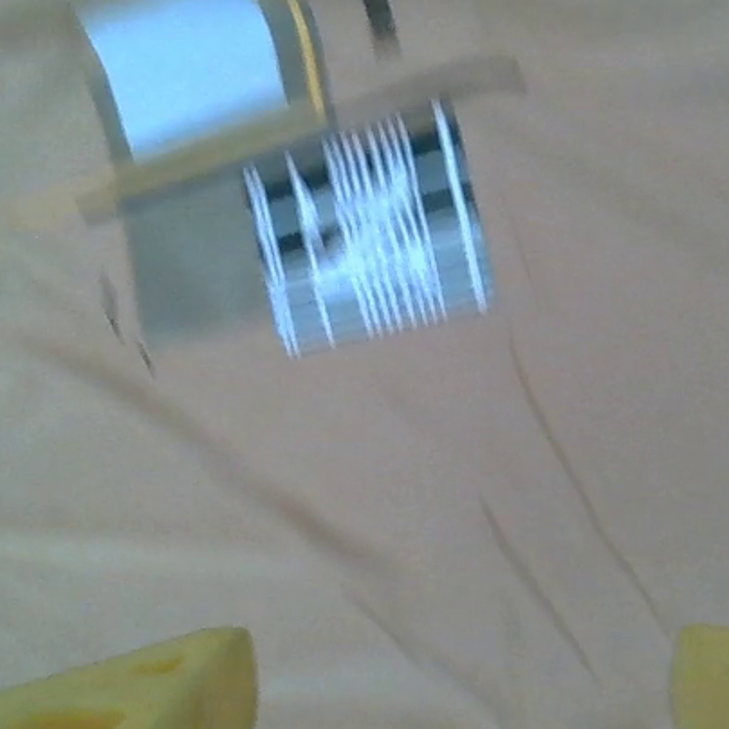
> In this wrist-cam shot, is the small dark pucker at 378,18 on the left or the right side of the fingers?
left
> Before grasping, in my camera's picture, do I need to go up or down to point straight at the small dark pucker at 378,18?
up
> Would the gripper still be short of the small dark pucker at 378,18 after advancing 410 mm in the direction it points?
nope
